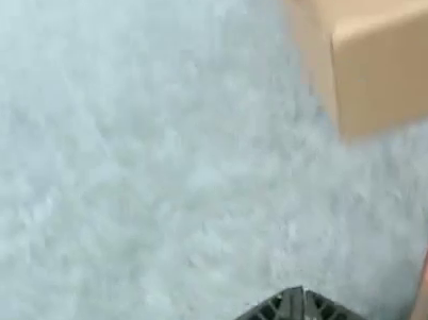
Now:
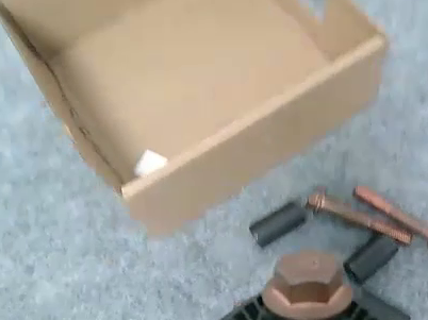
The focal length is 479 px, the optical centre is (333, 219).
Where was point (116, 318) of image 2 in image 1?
[276, 219]
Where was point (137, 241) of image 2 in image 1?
[319, 142]
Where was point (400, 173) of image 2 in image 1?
out of view
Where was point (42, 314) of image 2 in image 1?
[196, 200]
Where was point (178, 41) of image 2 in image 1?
out of view
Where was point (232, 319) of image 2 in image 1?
on the gripper
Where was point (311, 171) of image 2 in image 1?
out of view
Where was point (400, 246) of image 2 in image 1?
out of view
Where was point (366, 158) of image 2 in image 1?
out of view
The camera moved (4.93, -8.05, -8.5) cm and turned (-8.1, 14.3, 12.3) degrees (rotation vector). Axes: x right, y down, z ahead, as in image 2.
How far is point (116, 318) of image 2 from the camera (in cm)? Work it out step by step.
Same point in image 1: (276, 219)
Lens distortion: small
Corrected for the turn = (276, 219) rotated by (8.1, -14.3, -12.3) degrees = (142, 175)
Disparity in y = 175 - 318 = -143 px
Pixels from centre = 175 - 219 = -44 px
Depth = (focal length * move down - pixels from centre * move ahead) / disparity = (479 * (-8.05) - (-44) * (-8.5)) / (-143) = (-3855.95 - 374) / (-143) = -4229.95 / (-143) = 29.6 cm
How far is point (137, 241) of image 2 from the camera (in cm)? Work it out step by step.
Same point in image 1: (319, 142)
Lens distortion: small
Corrected for the turn = (319, 142) rotated by (8.1, -14.3, -12.3) degrees = (169, 84)
Disparity in y = 84 - 241 = -157 px
Pixels from centre = 84 - 219 = -135 px
Depth = (focal length * move down - pixels from centre * move ahead) / disparity = (479 * (-8.05) - (-135) * (-8.5)) / (-157) = (-3855.95 - 1147.5) / (-157) = -5003.45 / (-157) = 31.9 cm
